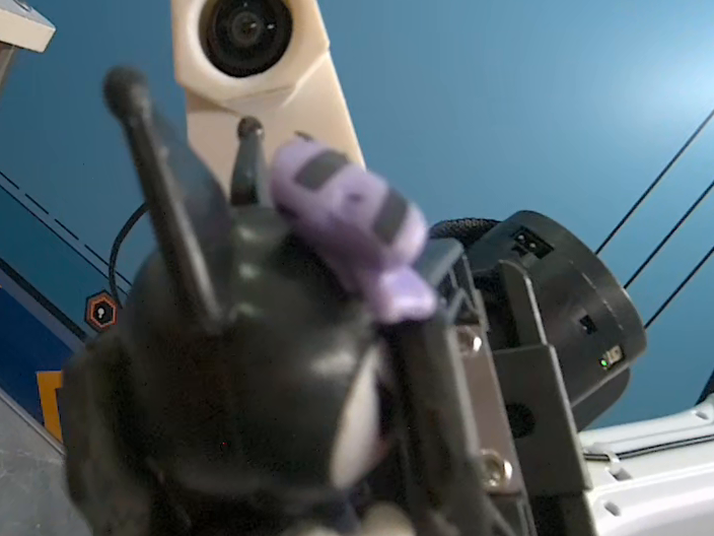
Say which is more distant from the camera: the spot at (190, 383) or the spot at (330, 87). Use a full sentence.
Of the spot at (190, 383) and the spot at (330, 87), the one with the larger depth is the spot at (330, 87).
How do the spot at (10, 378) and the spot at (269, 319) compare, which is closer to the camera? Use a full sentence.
When the spot at (10, 378) and the spot at (269, 319) are compared by distance to the camera, the closer is the spot at (269, 319).
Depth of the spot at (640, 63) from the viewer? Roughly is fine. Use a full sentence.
From where the picture was taken, the spot at (640, 63) is about 70 centimeters away.
